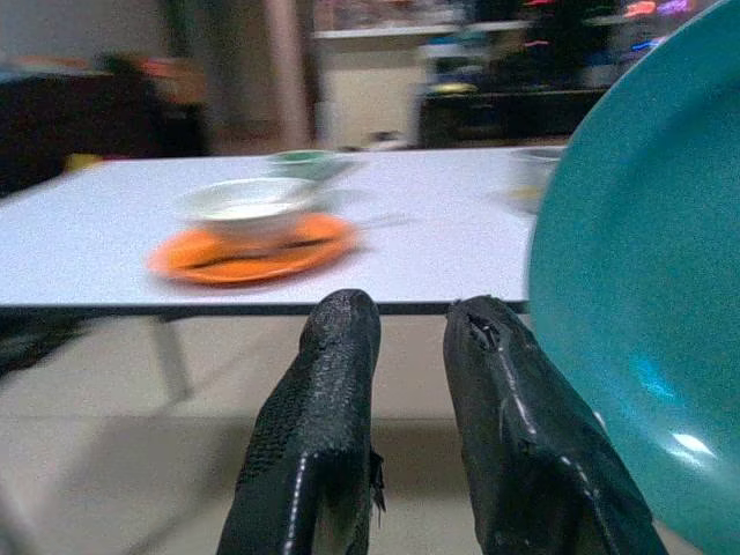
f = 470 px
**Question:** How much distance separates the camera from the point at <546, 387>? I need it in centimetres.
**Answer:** 6.7

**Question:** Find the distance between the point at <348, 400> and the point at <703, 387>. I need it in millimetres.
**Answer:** 150

